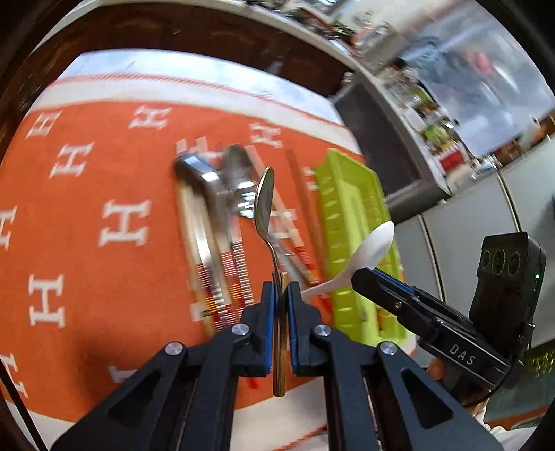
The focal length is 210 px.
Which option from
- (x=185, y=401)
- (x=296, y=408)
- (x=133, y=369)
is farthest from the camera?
(x=296, y=408)

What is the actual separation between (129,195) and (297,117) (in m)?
0.324

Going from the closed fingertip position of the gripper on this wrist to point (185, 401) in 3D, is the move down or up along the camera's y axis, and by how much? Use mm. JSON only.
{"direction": "down", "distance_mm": 25}

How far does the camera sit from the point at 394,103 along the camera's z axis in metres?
0.651

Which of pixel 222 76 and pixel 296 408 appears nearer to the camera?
pixel 296 408

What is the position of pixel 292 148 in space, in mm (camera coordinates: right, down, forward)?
(25, -134, 314)

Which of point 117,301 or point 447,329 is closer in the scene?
point 447,329

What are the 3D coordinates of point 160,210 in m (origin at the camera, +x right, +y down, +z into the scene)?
(-0.110, -0.023, 0.180)

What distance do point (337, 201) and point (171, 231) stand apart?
0.653ft

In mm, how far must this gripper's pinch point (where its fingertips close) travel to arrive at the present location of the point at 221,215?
102

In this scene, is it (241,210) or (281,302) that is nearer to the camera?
(281,302)

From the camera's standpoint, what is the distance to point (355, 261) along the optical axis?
0.141m

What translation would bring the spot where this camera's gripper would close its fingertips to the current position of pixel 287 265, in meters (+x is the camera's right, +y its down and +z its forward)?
(0.012, -0.001, 0.100)

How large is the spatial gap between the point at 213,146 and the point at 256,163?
0.193 feet

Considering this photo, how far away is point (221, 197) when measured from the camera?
21.1 cm

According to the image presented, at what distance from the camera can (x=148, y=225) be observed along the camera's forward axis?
16.9cm

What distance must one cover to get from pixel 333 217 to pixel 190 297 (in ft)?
0.640

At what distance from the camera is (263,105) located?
0.320 meters

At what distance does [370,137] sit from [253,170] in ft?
2.206

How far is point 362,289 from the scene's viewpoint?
137 millimetres

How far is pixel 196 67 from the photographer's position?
284mm

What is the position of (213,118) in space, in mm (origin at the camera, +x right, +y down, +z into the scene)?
(-87, -159, 253)

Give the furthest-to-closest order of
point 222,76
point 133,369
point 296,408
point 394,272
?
point 222,76 > point 394,272 > point 296,408 > point 133,369

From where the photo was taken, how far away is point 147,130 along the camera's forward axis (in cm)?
19.5

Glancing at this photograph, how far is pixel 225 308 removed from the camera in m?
0.179

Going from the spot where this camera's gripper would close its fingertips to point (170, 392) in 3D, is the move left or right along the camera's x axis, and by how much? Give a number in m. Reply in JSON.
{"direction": "left", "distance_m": 0.033}

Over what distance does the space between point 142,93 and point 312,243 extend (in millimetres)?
318
